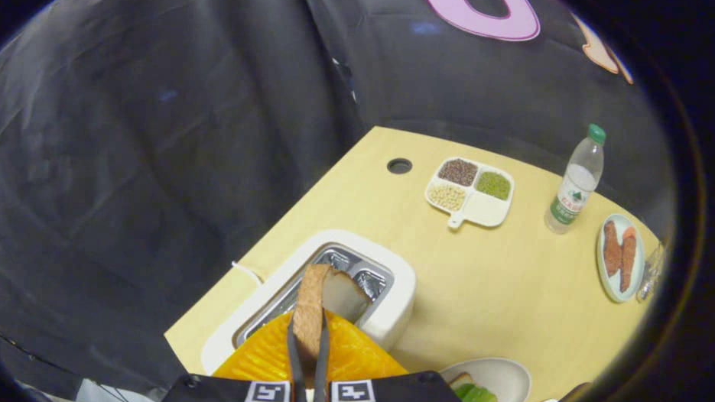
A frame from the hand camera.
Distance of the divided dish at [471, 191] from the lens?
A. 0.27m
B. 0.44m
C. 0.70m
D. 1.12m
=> B. 0.44m
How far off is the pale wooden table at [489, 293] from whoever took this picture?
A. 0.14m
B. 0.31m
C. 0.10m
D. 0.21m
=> B. 0.31m
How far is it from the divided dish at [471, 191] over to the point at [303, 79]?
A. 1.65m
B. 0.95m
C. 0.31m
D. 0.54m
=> D. 0.54m
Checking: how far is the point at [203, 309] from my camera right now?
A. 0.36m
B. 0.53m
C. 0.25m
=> A. 0.36m
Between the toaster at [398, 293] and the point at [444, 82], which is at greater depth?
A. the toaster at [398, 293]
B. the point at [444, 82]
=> B. the point at [444, 82]
